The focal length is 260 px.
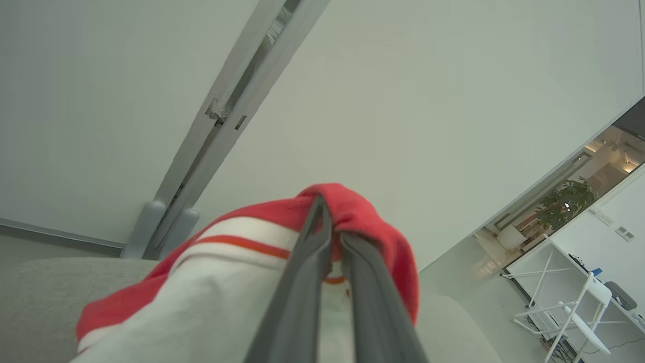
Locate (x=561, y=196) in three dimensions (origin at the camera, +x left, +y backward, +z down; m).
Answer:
(-3.368, -3.532, 0.215)

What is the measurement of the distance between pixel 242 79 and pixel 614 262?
4035mm

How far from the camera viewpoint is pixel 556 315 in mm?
2573

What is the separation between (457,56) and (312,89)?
0.999 ft

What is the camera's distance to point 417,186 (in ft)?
2.49

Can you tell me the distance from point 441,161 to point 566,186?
165.59 inches

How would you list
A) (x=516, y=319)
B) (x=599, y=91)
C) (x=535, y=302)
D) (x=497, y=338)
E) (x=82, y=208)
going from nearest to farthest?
(x=82, y=208), (x=599, y=91), (x=497, y=338), (x=516, y=319), (x=535, y=302)

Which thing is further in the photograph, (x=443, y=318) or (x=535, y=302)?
(x=535, y=302)

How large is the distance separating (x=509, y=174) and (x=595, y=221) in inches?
129.85

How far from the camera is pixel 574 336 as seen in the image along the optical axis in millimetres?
2542

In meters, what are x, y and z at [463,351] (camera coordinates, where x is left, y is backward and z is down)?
(-0.358, -0.646, 0.432)

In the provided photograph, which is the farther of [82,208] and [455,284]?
[455,284]

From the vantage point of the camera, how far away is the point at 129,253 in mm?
584

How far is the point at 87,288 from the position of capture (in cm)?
27.2

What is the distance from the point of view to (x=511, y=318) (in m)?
2.56

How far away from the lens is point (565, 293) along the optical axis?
2811 millimetres

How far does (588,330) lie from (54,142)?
330.7 centimetres

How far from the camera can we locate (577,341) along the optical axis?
2502mm

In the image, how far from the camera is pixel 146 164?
1.665ft

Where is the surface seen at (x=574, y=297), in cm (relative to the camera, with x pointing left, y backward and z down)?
(-276.1, -271.4, 127.5)

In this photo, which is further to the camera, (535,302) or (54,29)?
(535,302)

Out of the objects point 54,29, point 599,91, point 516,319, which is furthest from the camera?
point 516,319

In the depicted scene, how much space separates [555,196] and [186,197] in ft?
15.53
